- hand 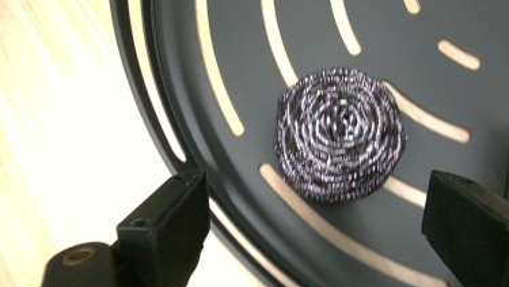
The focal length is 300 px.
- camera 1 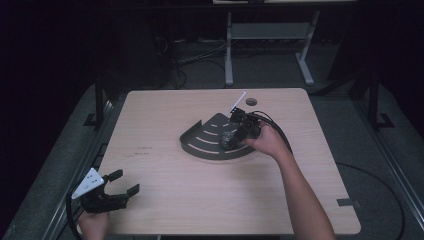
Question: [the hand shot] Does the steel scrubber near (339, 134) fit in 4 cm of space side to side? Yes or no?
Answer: No

